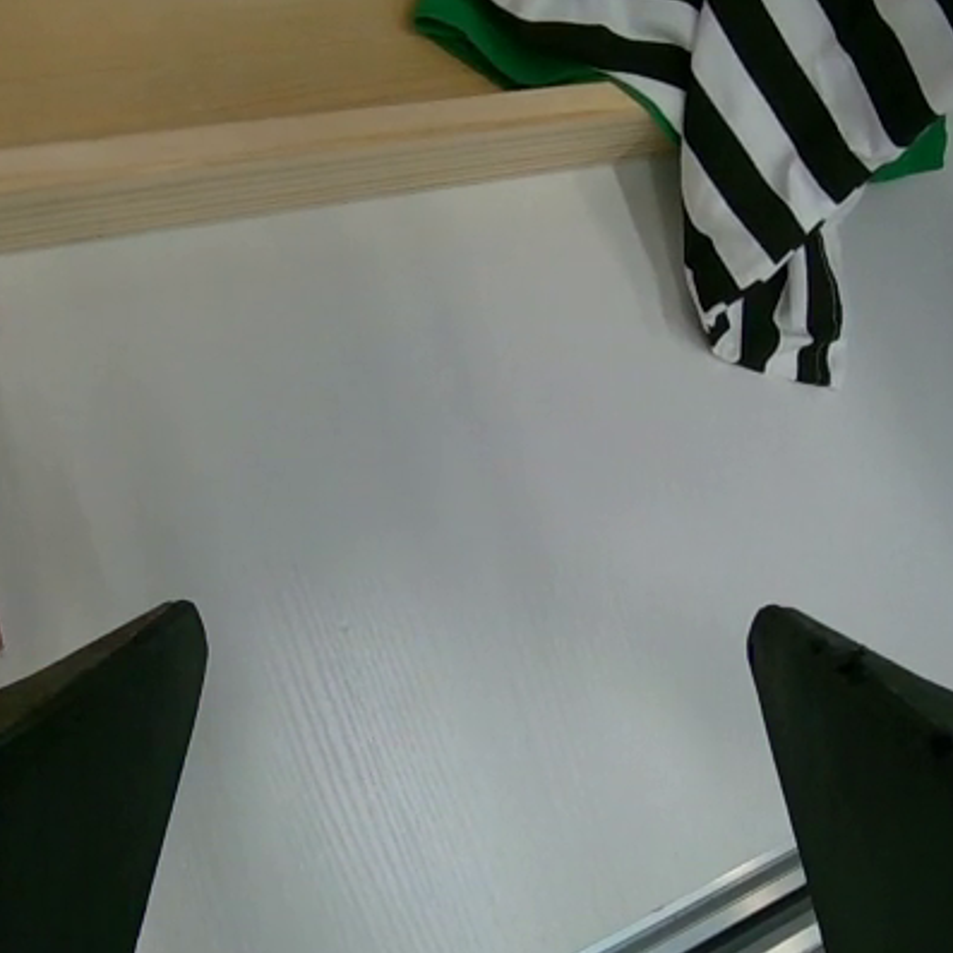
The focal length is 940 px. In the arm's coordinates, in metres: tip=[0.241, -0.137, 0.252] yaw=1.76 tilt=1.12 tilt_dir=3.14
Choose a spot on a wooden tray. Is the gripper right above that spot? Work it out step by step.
Wooden tray: pixel (51, 82)
Going straight down, the gripper lands at: (270, 674)
Offset right in the image ≈ -0.102 m
Offset up in the image ≈ 0.232 m
Image right, in the arm's axes = (cos(yaw), sin(yaw)) = (cos(1.76), sin(1.76)) = (-0.188, 0.982)
Image up, in the arm's axes = (-sin(yaw), cos(yaw)) = (-0.982, -0.188)
Move = offset right × image right + offset up × image up = -0.102 × (-0.188, 0.982) + 0.232 × (-0.982, -0.188) = (-0.209, -0.144) m
Target = tip + move = (0.241, -0.137) + (-0.209, -0.144) = (0.032, -0.281) m
Distance to move = √((-0.209)² + (-0.144)²) = 0.254 m
Lined up (within 0.02 m)? 0.254 ≥ 0.02, so no
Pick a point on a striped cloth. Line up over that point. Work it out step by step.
Striped cloth: pixel (798, 46)
Going straight down, the gripper lands at: (270, 674)
Offset right in the image ≈ 0.194 m
Offset up in the image ≈ 0.266 m
Image right, in the arm's axes = (cos(yaw), sin(yaw)) = (cos(1.76), sin(1.76)) = (-0.188, 0.982)
Image up, in the arm's axes = (-sin(yaw), cos(yaw)) = (-0.982, -0.188)
Move = offset right × image right + offset up × image up = 0.194 × (-0.188, 0.982) + 0.266 × (-0.982, -0.188) = (-0.298, 0.141) m
Target = tip + move = (0.241, -0.137) + (-0.298, 0.141) = (-0.057, 0.004) m
Distance to move = √((-0.298)² + 0.141²) = 0.330 m
Lined up before the move (within 0.02 m)? 0.330 ≥ 0.02, so no
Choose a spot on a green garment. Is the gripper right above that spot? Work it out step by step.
Green garment: pixel (457, 18)
Going straight down, the gripper lands at: (270, 674)
Offset right in the image ≈ 0.063 m
Offset up in the image ≈ 0.295 m
Image right, in the arm's axes = (cos(yaw), sin(yaw)) = (cos(1.76), sin(1.76)) = (-0.188, 0.982)
Image up, in the arm's axes = (-sin(yaw), cos(yaw)) = (-0.982, -0.188)
Move = offset right × image right + offset up × image up = 0.063 × (-0.188, 0.982) + 0.295 × (-0.982, -0.188) = (-0.302, 0.006) m
Target = tip + move = (0.241, -0.137) + (-0.302, 0.006) = (-0.061, -0.131) m
Distance to move = √((-0.302)² + 0.006²) = 0.302 m
Lined up (within 0.02 m)? 0.302 ≥ 0.02, so no
